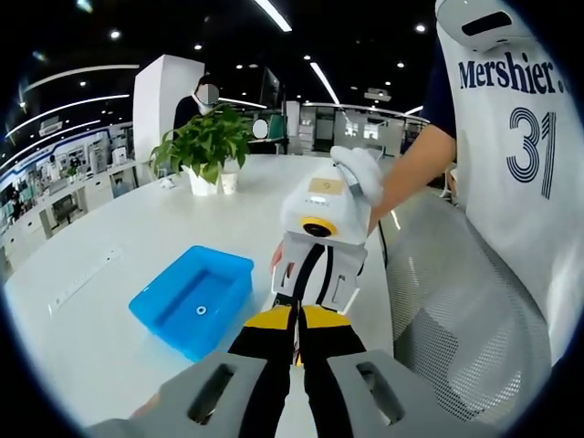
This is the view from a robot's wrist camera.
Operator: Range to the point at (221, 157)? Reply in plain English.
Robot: The point at (221, 157) appears at a camera distance of 60.6 centimeters.
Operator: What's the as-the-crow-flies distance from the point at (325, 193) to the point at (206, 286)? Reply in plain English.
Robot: The vector from the point at (325, 193) to the point at (206, 286) has a length of 25.7 centimeters.
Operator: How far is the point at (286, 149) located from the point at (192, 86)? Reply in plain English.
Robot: Taking depth into account, the point at (286, 149) and the point at (192, 86) are 247.6 centimeters apart.
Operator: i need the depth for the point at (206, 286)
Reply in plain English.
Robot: The range from the camera to the point at (206, 286) is 28.3 centimeters.
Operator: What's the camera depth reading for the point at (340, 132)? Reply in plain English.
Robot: The point at (340, 132) appears at a camera distance of 535.3 centimeters.
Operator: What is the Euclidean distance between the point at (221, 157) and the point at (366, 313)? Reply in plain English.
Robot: Taking depth into account, the point at (221, 157) and the point at (366, 313) are 61.9 centimeters apart.
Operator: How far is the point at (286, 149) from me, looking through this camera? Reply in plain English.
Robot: From where the picture was taken, the point at (286, 149) is about 186.7 centimeters away.
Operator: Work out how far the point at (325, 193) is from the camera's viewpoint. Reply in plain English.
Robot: The distance from the camera to the point at (325, 193) is 14.0 centimeters.
